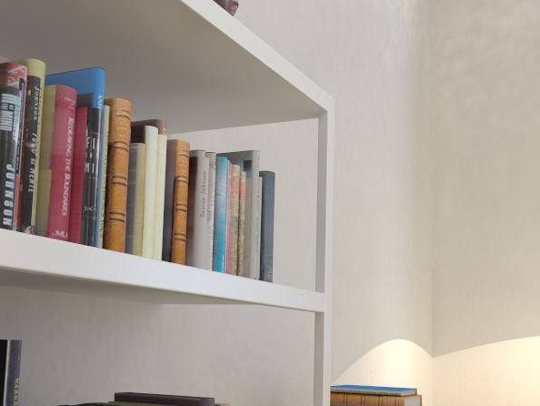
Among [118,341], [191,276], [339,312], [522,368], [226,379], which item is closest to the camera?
[191,276]

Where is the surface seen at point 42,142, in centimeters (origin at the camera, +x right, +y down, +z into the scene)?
(-32, -8, 111)

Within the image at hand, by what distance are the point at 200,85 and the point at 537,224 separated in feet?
10.3

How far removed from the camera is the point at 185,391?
6.93 ft

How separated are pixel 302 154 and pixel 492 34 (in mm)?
2244

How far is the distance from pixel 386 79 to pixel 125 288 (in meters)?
2.72

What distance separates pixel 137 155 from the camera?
129 cm

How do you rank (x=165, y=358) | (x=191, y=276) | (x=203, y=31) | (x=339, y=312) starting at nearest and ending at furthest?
(x=191, y=276) → (x=203, y=31) → (x=165, y=358) → (x=339, y=312)

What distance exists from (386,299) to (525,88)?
1.59m

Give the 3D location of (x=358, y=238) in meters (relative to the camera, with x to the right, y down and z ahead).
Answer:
(0.38, 0.15, 3.46)

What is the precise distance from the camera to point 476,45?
4.73 meters

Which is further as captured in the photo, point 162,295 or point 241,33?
point 162,295

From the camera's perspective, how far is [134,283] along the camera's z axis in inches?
44.7

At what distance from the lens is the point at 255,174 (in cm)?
167

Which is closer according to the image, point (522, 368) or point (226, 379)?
point (226, 379)

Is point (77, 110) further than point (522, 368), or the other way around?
point (522, 368)

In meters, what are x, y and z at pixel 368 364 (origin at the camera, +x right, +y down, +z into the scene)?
(0.43, 0.70, 3.50)

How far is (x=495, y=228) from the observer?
14.8ft

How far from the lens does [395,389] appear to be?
2.45m

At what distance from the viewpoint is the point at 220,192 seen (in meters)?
1.51

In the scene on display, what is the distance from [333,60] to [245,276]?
5.99 ft

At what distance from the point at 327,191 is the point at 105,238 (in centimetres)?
77

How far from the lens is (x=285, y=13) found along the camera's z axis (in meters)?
2.86
